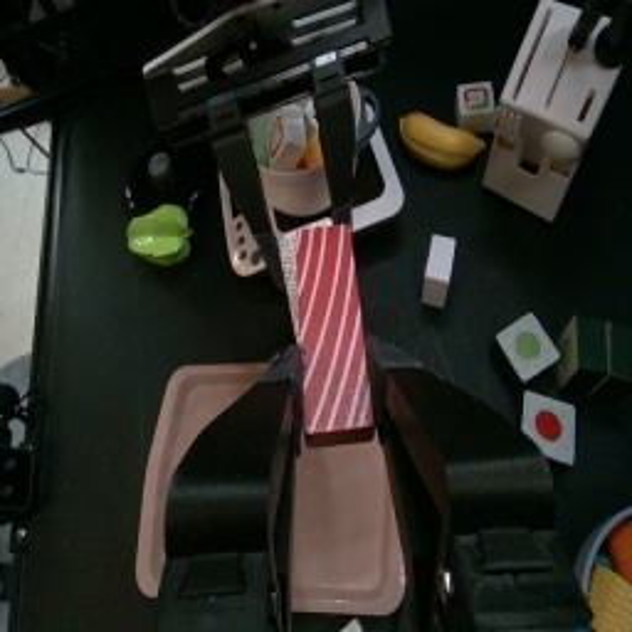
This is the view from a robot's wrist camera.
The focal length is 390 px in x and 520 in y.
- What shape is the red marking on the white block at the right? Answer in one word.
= Circle
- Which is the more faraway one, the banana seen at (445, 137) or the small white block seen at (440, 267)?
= banana
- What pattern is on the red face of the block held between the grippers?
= It has thin, curved white stripes.
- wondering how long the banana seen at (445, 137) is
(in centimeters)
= 8
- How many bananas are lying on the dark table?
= There is one banana on the table.
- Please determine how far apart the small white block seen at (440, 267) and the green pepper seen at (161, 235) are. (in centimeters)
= 30
